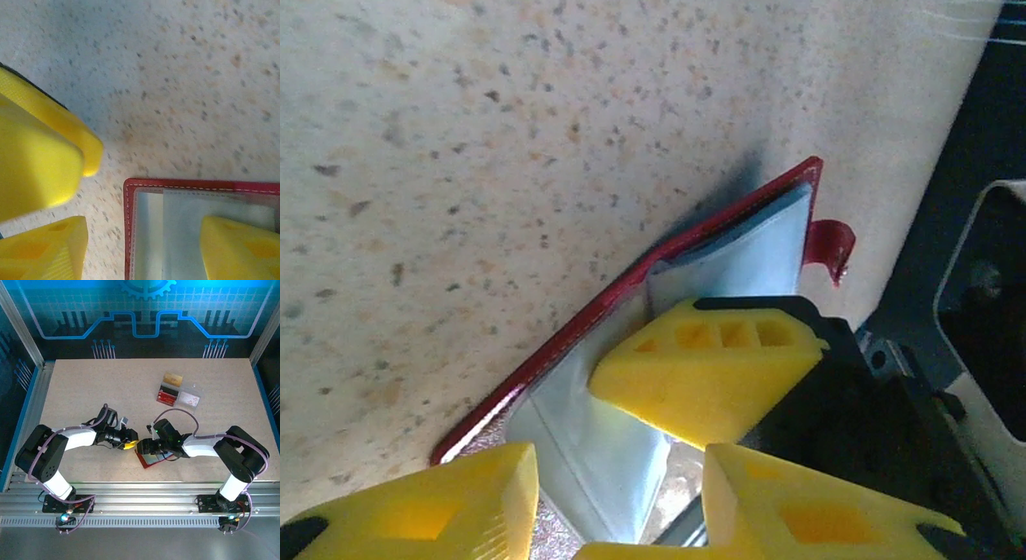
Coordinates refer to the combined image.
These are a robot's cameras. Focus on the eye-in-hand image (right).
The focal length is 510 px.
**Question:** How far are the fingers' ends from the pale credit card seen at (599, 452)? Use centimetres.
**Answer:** 7.1 centimetres

